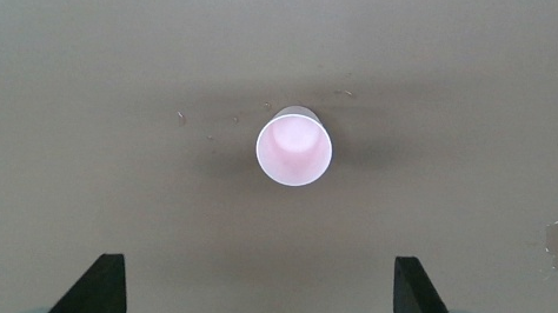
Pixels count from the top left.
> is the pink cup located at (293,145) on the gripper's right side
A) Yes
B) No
A
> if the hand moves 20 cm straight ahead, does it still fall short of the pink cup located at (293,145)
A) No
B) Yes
B
